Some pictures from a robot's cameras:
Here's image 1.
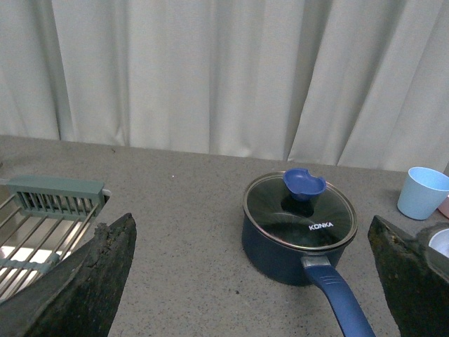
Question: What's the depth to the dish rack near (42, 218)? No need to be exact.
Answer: Depth: 0.58 m.

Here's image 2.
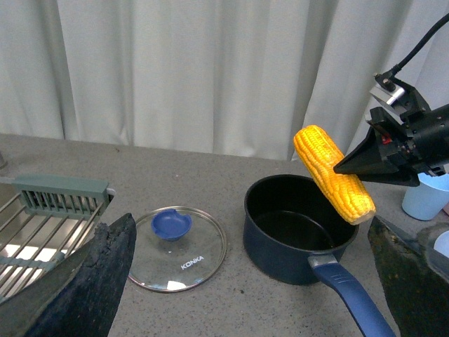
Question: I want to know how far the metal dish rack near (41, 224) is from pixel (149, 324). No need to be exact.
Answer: Best guess: 0.37 m.

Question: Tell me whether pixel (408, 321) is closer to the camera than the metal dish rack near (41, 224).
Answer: yes

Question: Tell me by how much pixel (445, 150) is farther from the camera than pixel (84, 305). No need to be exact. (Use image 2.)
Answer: 0.18 m behind.

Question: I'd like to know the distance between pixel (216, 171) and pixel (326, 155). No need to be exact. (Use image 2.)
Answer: 0.34 m

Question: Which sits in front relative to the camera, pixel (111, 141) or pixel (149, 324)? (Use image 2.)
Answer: I'd say pixel (149, 324).

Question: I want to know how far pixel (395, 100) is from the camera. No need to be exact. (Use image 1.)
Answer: Somewhere near 0.59 m.

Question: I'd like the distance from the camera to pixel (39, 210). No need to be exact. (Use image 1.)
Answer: Looks like 0.60 m.

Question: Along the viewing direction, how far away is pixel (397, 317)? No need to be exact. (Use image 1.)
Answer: The camera is 0.08 m from pixel (397, 317).

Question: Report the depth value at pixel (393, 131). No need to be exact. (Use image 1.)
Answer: Its depth is about 0.65 m.

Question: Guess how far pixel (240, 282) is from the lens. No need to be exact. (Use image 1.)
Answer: Around 0.41 m.

